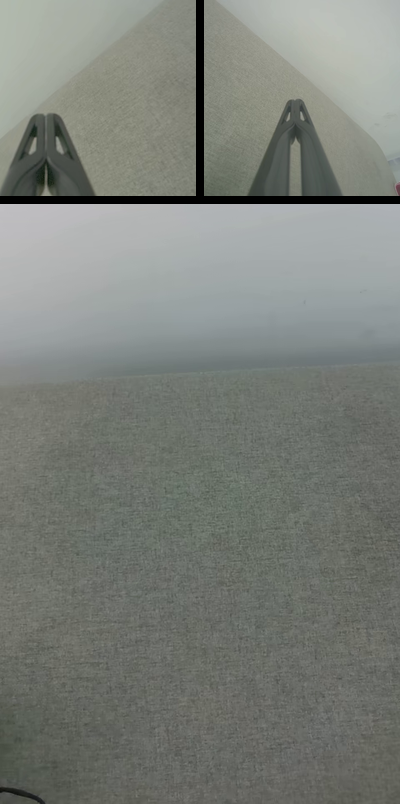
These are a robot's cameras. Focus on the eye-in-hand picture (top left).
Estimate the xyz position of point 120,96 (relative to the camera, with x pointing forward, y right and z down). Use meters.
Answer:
(0.303, 0.024, -0.001)

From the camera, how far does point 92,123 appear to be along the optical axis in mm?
301

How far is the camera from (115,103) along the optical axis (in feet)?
0.989

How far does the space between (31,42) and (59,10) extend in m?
0.099

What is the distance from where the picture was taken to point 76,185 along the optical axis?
0.222 ft

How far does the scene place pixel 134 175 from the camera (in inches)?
8.64

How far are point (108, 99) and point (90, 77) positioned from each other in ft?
0.275

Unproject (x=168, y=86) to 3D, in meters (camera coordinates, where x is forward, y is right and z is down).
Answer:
(0.265, 0.066, -0.011)

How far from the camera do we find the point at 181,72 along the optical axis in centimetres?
26.8

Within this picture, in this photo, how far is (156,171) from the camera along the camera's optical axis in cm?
21.0

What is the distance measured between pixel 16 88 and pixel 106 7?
0.967ft

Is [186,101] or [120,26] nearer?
[186,101]

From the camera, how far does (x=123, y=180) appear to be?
222 mm

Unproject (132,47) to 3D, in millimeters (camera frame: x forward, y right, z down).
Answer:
(366, 45, -69)

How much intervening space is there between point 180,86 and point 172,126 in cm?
4.6

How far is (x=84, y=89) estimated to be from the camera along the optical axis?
376mm

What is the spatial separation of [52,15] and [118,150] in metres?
0.422

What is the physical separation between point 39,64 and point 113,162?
43.8cm

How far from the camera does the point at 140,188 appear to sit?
8.19 inches
